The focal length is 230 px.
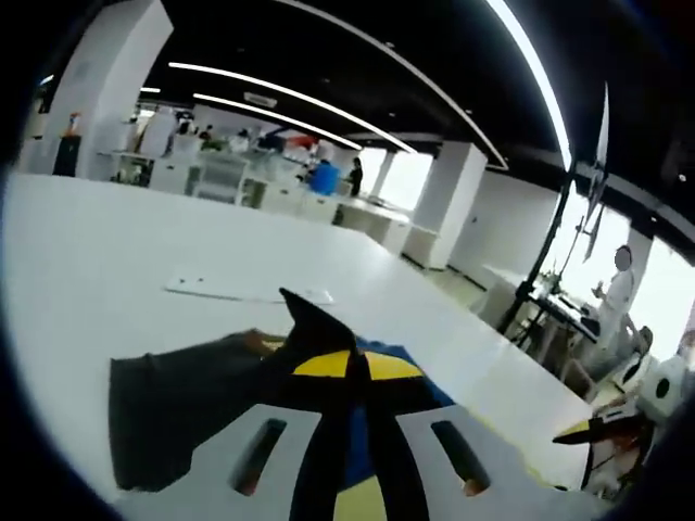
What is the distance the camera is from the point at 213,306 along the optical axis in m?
0.27

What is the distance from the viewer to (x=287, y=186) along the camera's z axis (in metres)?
2.10

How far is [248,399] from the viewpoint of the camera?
0.17 metres

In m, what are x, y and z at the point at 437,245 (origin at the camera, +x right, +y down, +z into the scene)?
(1.517, -0.170, 4.192)

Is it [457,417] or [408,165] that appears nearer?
[457,417]

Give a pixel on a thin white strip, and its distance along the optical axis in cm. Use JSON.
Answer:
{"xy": [244, 291], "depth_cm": 33.8}

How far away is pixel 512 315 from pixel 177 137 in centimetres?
268.3

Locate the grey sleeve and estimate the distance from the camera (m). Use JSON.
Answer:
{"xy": [185, 396], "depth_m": 0.133}

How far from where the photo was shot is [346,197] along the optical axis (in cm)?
357.9

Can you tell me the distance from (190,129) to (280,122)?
10.516 ft

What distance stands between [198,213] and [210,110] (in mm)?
6719

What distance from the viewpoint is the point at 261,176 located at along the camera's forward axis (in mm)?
2033

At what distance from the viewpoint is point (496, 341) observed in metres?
0.48

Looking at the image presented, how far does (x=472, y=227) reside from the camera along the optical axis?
462.9 centimetres

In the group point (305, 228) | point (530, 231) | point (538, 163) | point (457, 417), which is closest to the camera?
point (457, 417)

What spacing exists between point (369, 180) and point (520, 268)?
439.5cm

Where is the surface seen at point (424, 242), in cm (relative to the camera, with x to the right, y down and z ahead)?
(123.6, -22.6, 413.0)

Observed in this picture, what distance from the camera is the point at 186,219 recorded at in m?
0.49

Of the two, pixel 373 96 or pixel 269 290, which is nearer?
pixel 269 290
